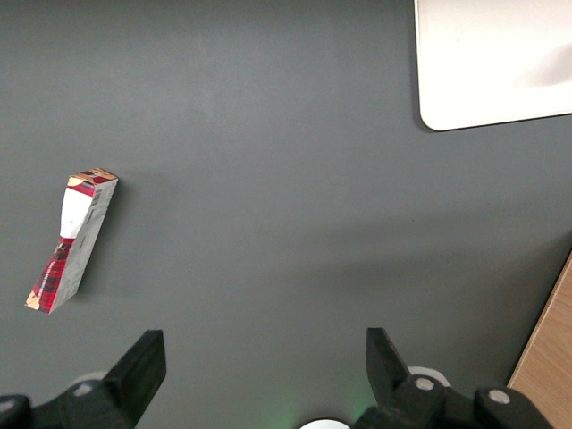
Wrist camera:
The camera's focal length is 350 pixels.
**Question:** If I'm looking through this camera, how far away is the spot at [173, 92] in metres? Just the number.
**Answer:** 0.559

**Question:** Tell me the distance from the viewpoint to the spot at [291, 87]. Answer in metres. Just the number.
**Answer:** 0.558

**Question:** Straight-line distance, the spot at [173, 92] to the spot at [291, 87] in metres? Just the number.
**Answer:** 0.191

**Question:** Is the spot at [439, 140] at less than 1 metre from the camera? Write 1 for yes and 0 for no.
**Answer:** 1

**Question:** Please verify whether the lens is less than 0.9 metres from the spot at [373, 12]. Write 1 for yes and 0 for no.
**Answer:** 1

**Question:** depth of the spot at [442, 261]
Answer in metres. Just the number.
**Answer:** 0.625

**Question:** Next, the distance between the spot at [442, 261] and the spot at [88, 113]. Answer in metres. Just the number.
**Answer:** 0.659

